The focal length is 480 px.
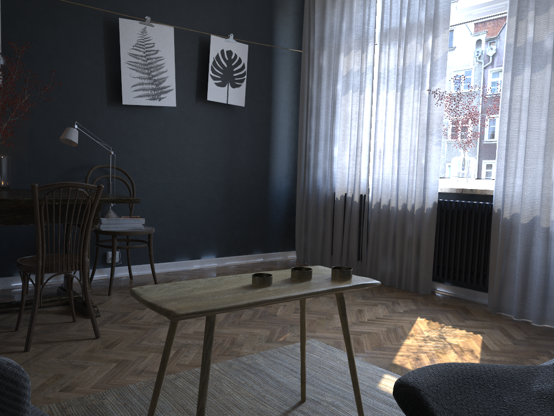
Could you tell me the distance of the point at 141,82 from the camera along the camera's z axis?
3882 millimetres

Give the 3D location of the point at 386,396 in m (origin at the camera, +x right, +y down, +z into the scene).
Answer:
(0.44, 0.74, 1.95)

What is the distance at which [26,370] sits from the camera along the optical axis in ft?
6.85

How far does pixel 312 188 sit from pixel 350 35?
1.44 m

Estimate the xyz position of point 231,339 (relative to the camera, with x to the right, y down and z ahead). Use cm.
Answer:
(-24, 66, 256)

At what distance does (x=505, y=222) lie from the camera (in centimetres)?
319

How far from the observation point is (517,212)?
3171 mm

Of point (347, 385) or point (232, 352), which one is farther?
point (232, 352)

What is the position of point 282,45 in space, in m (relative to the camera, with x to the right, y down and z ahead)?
(0.05, -1.72, 4.85)

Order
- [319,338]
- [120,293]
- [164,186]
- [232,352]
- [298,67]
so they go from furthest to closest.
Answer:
[298,67] → [164,186] → [120,293] → [319,338] → [232,352]

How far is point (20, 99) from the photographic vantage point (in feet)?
10.3

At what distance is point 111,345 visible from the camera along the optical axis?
95.3 inches

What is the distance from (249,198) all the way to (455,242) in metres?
2.03

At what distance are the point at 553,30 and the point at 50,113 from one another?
11.4 feet

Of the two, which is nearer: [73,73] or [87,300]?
[87,300]

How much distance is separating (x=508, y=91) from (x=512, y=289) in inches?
51.7

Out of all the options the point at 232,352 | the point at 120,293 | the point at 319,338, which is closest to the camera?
the point at 232,352

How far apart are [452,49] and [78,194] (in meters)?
3.09

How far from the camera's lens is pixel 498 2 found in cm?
360

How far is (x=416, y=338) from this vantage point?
8.85 feet

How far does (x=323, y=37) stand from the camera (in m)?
4.58

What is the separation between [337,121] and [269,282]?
326cm

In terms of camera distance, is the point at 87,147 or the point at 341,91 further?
the point at 341,91
